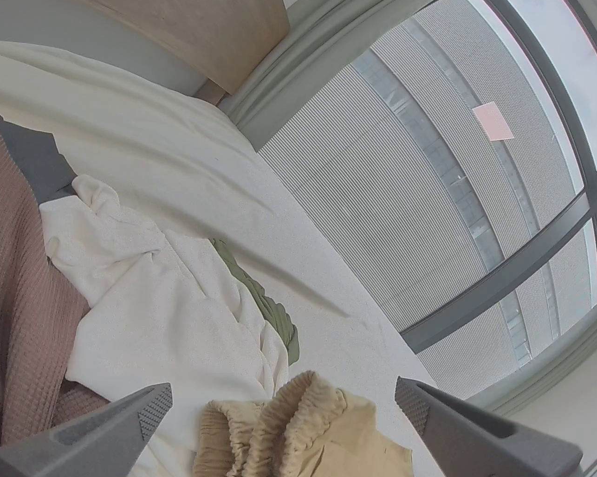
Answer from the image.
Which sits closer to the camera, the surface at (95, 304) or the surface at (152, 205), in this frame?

surface at (95, 304)

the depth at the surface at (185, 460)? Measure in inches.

3.2

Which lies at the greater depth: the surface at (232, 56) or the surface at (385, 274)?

surface at (385, 274)

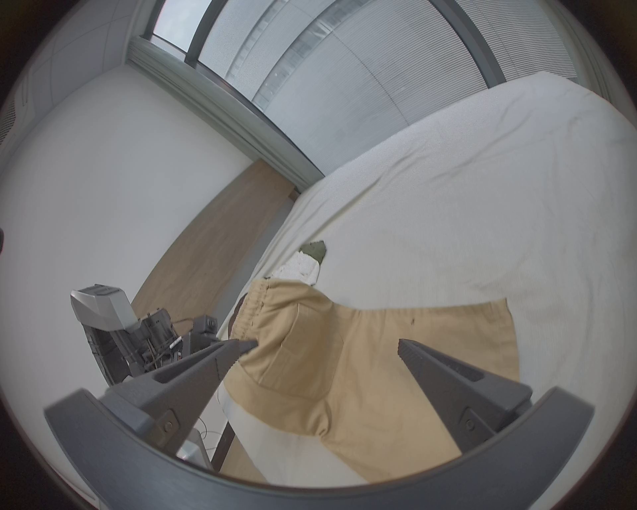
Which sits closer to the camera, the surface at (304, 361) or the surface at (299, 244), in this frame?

surface at (304, 361)

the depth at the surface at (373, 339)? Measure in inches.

10.4

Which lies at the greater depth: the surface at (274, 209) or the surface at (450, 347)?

surface at (274, 209)

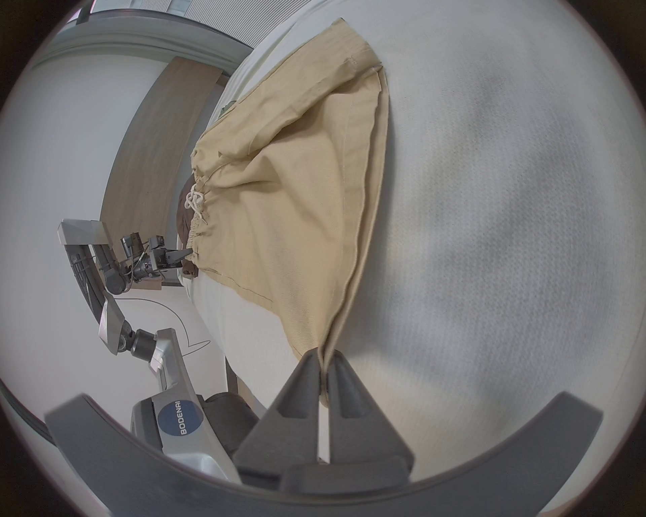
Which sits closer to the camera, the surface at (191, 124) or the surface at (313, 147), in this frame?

surface at (313, 147)

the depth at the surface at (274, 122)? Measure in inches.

5.4

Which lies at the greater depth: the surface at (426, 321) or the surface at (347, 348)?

surface at (347, 348)

